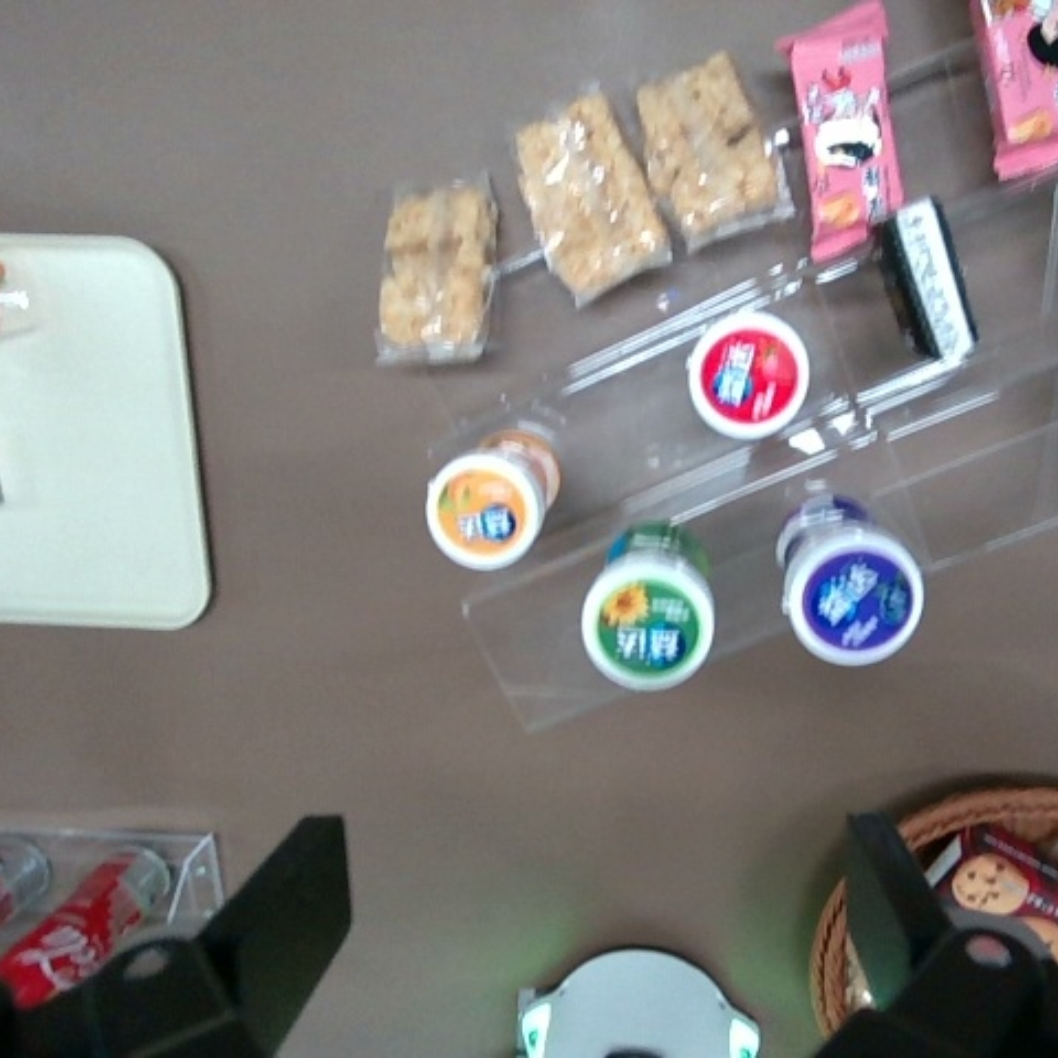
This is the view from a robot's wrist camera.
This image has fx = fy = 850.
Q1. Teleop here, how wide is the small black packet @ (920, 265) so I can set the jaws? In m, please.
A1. 0.033 m

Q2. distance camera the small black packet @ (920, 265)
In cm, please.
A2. 39.6 cm

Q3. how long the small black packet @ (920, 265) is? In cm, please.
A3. 7.2 cm

